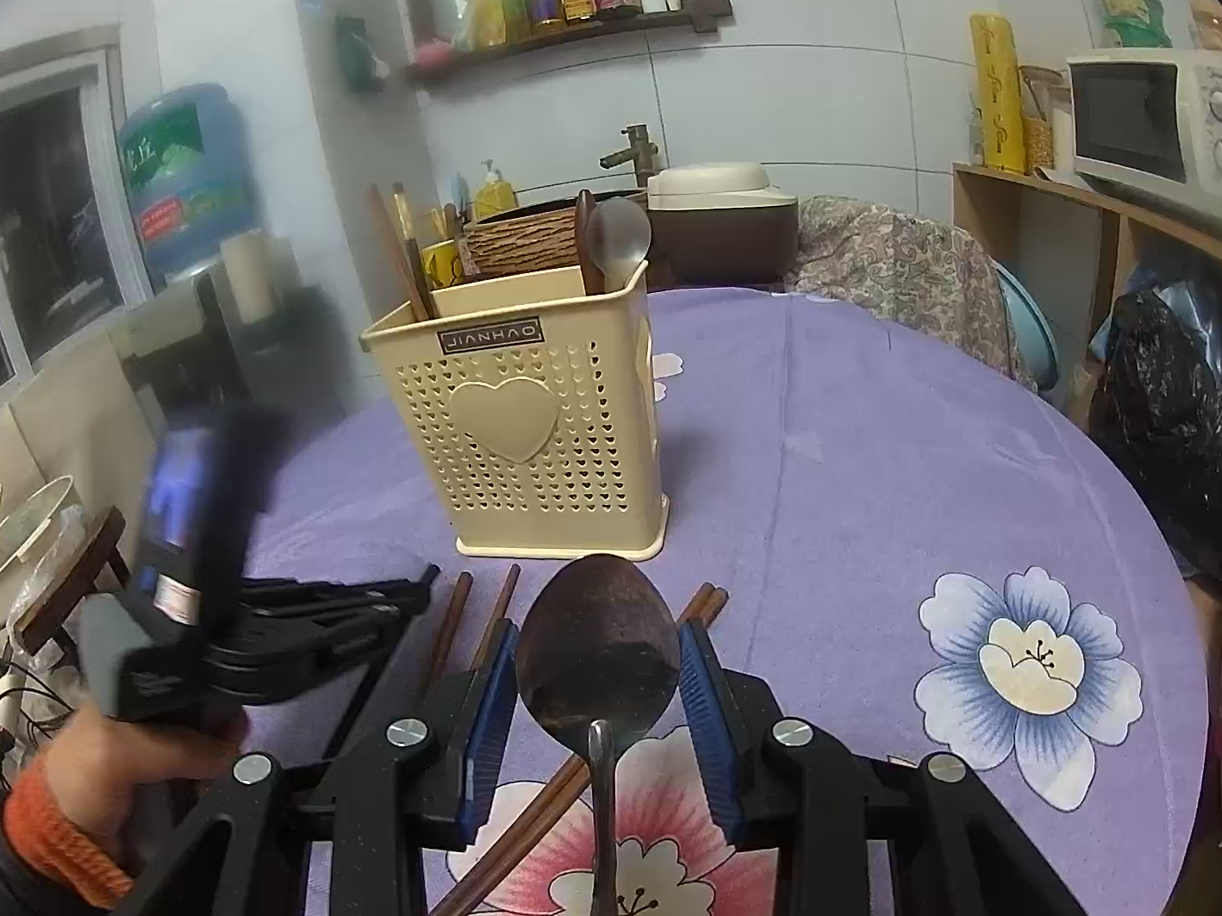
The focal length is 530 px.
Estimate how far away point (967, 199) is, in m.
0.873
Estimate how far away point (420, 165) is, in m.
1.075
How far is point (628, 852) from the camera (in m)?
0.172
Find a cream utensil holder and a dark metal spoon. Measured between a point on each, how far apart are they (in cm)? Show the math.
Cream utensil holder: at (542, 426), depth ≈ 25.9 cm
Dark metal spoon: at (598, 650), depth ≈ 11.0 cm
Gap in the image plane ≈ 7.3 cm
Depth gap = 25.9 - 11.0 = 14.9 cm
Straight-line distance = √(gap in the image plane² + depth gap²) = √(7.3² + 14.9²) = 16.6 cm
